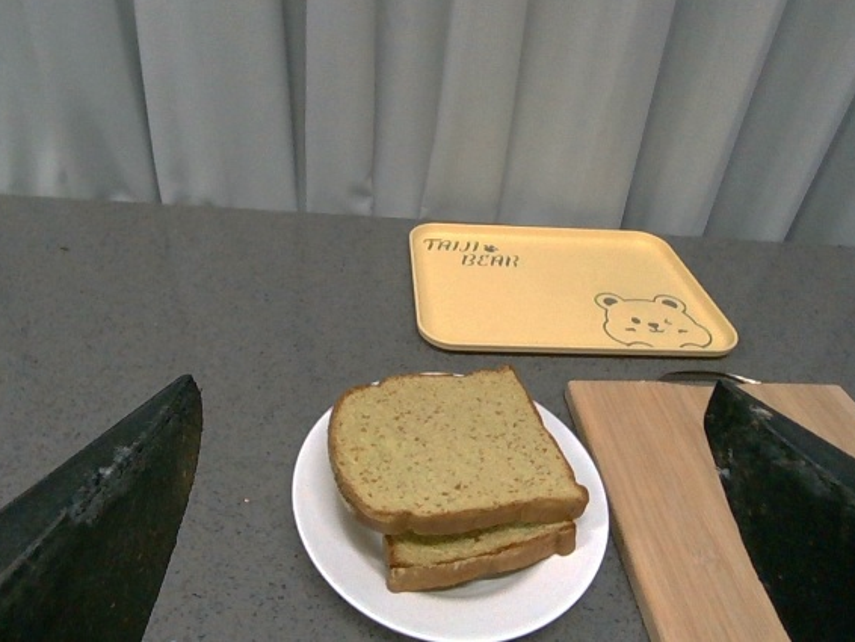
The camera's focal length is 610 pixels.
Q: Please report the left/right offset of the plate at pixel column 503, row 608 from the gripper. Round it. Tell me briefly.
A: Maybe 5 centimetres to the right.
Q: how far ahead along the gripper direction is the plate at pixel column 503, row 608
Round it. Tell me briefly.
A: 11 centimetres in the pointing direction.
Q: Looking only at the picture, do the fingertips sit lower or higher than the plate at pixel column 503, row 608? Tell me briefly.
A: In the picture, the fingertips appear higher than the plate at pixel column 503, row 608.
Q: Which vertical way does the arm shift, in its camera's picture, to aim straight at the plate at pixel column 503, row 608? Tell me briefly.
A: Down, as the camera sees it.
